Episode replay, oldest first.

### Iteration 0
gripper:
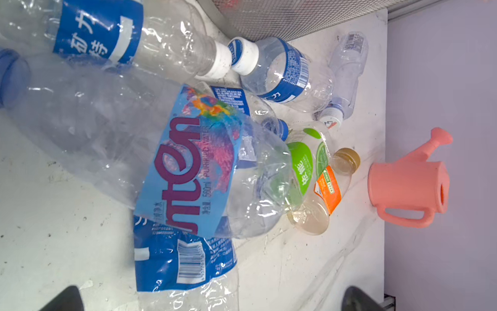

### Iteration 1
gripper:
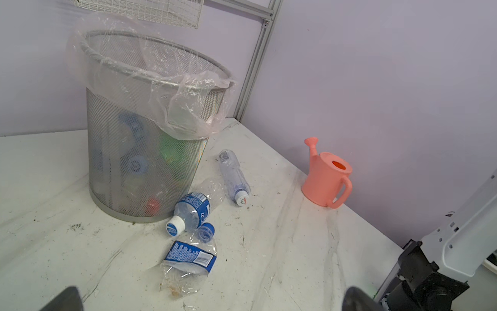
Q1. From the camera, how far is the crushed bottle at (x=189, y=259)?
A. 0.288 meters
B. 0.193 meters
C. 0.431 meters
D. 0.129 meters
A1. C. 0.431 meters

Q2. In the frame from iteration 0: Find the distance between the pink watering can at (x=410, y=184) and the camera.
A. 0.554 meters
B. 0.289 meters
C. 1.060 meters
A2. A. 0.554 meters

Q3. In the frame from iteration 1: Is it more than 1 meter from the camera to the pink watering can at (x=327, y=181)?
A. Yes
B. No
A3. B. No

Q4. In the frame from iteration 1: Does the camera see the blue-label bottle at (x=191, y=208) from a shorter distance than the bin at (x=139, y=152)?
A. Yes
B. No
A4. B. No

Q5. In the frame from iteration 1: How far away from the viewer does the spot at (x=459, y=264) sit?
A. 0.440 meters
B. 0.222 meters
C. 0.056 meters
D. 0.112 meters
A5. A. 0.440 meters

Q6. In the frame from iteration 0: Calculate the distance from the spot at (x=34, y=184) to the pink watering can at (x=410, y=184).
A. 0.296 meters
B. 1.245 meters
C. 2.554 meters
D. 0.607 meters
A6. D. 0.607 meters

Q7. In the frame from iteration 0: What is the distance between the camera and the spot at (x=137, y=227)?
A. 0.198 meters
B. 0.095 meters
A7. A. 0.198 meters

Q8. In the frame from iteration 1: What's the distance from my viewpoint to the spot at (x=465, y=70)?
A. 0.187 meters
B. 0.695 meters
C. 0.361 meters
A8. B. 0.695 meters

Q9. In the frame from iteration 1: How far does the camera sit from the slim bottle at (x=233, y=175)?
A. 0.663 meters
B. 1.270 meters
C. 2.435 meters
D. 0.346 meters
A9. A. 0.663 meters

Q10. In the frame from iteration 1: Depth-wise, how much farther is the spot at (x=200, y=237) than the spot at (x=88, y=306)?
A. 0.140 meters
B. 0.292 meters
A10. A. 0.140 meters

